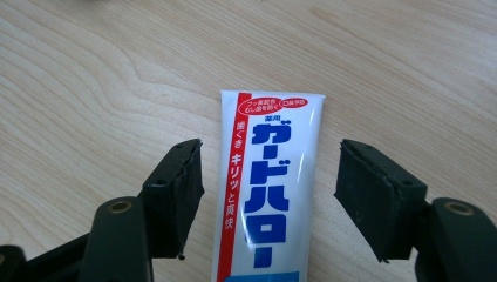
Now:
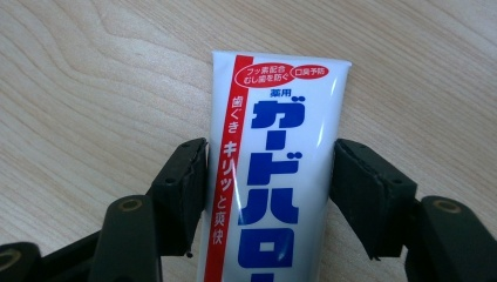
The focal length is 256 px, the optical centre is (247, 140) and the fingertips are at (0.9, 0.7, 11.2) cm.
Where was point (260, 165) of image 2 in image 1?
[259, 170]
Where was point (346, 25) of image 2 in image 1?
[320, 68]
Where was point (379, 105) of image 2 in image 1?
[350, 126]
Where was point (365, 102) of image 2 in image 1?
[339, 125]
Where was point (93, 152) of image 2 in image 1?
[127, 170]
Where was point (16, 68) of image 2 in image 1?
[71, 108]
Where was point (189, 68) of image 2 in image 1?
[202, 104]
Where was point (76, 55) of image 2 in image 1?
[116, 97]
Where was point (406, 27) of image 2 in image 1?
[365, 69]
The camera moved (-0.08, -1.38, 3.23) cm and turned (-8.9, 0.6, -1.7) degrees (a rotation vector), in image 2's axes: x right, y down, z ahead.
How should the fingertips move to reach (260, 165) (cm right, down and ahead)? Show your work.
Same point in image 1: (259, 170)
Lens distortion: small
With the camera's turn undone = (259, 170) rotated by (8.9, -0.6, 1.7) degrees = (256, 130)
Shift in y = 130 − 165 = -35 px
Pixels from centre = 130 − 140 = -10 px
Depth = (focal length × move down − pixels from centre × move ahead) / shift = (256 × (-1.38) − (-10) × 3.23) / (-35) = (-353.28 − (-32.3)) / (-35) = -320.98 / (-35) = 9.2 cm
Right of the camera = (x − centre x) × depth / focal length = (260 − 247) × 9.2 / 256 = 0.5 cm
Down from the camera = (y − centre y) × depth / focal length = (165 − 140) × 9.2 / 256 = 0.9 cm
Offset = (right, down, depth) − fingertips = (0.5, 0.9, 9.2) − (0.9, 0.7, 11.2) = (-0.4, 0.2, -2.0) cm
Is that point where the fingertips would close? yes
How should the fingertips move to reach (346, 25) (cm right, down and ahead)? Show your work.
Same point in image 1: (320, 68)
Lens distortion: small
With the camera's turn undone = (320, 68) rotated by (8.9, -0.6, 1.7) degrees = (324, 25)
Shift in x = 324 − 346 = -22 px
Pixels from centre = 324 − 247 = 77 px
Depth = (focal length × move right − pixels from centre × move ahead) / shift = (256 × (-0.08) − 77 × 3.23) / (-22) = (-20.48 − 248.71) / (-22) = -269.19 / (-22) = 12.2 cm
Right of the camera = (x − centre x) × depth / focal length = (346 − 247) × 12.2 / 256 = 4.7 cm
Down from the camera = (y − centre y) × depth / focal length = (25 − 140) × 12.2 / 256 = -5.5 cm
Offset = (right, down, depth) − fingertips = (4.7, -5.5, 12.2) − (0.9, 0.7, 11.2) = (3.8, -6.2, 1.0) cm
Is that point where the fingertips would close? no
